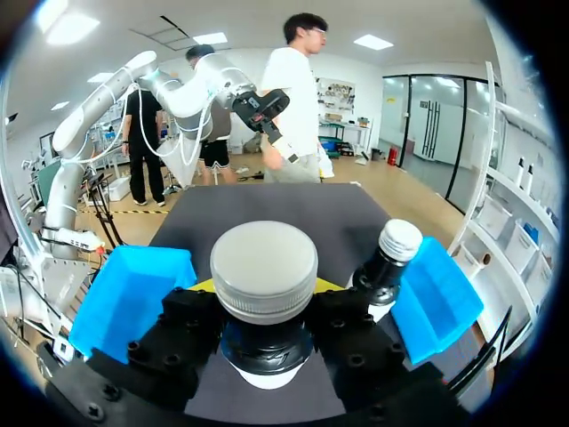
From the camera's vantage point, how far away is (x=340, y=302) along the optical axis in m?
0.074

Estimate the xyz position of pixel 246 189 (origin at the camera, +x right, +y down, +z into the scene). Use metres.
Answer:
(-0.096, -0.064, 0.649)

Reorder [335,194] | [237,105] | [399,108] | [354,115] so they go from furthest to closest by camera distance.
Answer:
[354,115]
[399,108]
[335,194]
[237,105]

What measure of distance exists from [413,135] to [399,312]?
4.256m

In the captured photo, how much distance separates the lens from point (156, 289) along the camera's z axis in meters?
0.270

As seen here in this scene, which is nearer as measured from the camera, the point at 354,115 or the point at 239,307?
the point at 239,307

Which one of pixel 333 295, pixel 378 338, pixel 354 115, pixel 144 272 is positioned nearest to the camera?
pixel 378 338

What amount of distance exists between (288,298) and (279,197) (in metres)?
0.541

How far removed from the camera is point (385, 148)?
13.137 ft

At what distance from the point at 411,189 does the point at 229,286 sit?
3463mm

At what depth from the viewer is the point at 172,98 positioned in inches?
14.21

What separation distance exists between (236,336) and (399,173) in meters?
4.074

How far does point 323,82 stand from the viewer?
3.492 metres

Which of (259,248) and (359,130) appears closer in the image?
(259,248)

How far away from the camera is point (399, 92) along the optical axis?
3015mm

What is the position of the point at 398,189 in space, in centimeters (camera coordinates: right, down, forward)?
(201.6, -31.2, 256.0)

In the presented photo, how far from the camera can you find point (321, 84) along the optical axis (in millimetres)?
3511

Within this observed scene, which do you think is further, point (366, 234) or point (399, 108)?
point (399, 108)

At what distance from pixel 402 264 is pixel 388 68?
5.300 meters

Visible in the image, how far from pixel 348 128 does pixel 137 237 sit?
4571 millimetres

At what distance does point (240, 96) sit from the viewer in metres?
0.345

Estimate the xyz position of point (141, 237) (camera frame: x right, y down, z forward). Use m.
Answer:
(-1.260, 0.283, 1.454)

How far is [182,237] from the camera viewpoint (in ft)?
1.351
